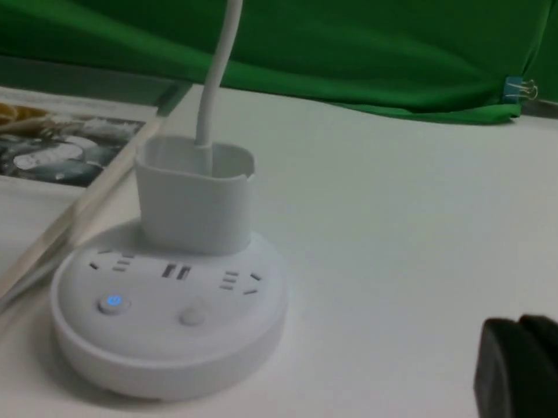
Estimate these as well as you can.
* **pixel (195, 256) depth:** 32.9 cm
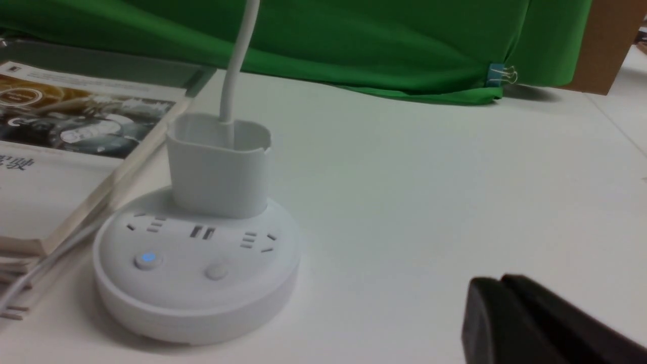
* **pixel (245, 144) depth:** 32.6 cm
